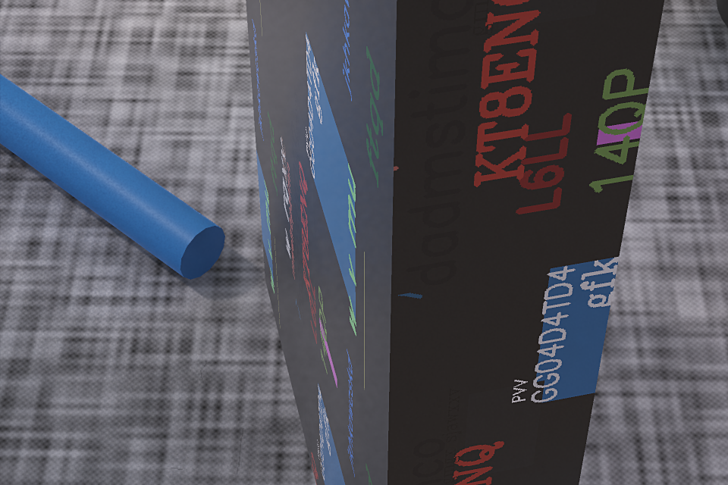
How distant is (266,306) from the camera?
62.6 cm

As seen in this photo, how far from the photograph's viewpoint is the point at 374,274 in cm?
35.5

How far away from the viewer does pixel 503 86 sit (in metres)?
0.300

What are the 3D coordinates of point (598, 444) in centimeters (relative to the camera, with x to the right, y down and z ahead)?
(8.7, 7.5, 58.0)

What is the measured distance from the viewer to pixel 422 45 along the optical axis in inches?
11.33

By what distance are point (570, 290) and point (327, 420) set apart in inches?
6.42

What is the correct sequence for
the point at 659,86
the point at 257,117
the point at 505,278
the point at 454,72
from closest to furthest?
the point at 454,72, the point at 505,278, the point at 257,117, the point at 659,86

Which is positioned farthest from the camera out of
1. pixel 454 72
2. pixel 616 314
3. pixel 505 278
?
pixel 616 314

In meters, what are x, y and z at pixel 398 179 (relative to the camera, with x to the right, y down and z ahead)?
(0.007, -0.013, 0.312)

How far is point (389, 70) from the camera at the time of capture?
297 mm

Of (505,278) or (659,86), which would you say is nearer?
(505,278)

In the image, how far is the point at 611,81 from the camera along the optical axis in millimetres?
306

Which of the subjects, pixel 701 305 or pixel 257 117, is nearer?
pixel 257 117

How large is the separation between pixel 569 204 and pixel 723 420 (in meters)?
0.284

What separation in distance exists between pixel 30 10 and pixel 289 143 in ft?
1.060

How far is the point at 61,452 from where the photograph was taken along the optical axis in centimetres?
57.7

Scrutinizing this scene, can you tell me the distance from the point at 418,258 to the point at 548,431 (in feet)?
0.266

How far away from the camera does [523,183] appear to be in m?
0.321

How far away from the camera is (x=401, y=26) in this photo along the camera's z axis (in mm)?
283

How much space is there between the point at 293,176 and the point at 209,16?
294mm

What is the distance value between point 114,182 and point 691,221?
0.242m

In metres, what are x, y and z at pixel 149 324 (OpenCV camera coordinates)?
(-0.085, 0.033, 0.619)
